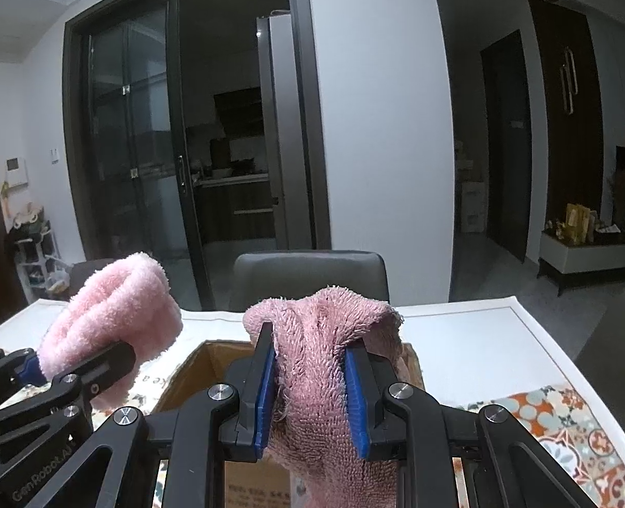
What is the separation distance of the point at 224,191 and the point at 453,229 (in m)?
2.638

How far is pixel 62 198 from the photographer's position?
1535mm

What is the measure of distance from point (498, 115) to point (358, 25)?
2288 mm

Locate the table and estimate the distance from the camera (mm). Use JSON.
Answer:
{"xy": [484, 345], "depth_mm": 489}

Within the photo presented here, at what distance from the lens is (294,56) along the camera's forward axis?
4.292ft

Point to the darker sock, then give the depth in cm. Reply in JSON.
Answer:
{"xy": [329, 386], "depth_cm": 9.3}

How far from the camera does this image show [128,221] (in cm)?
167.4

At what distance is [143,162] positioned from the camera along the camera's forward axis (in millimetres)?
1542

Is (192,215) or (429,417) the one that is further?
(192,215)

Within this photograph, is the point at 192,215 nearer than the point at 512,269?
Yes

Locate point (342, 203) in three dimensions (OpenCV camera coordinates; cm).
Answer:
(13.3, -22.2, 139.4)

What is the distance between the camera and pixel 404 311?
0.637 metres

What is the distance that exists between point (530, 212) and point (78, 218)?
10.993ft

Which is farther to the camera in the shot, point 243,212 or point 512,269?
point 243,212

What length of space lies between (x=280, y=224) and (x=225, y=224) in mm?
1927

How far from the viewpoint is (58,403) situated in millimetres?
85

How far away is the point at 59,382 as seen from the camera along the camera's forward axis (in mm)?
100

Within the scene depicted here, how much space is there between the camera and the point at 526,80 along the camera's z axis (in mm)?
1900

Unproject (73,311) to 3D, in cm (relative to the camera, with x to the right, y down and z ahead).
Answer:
(-12.9, 3.2, 13.5)
